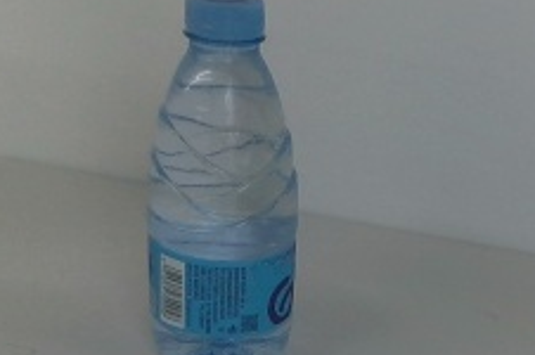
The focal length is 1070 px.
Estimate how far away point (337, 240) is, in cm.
63.8
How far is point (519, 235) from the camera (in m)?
0.655
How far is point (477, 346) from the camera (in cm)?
54.2
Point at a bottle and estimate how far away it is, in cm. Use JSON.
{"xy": [223, 204], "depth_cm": 44.2}
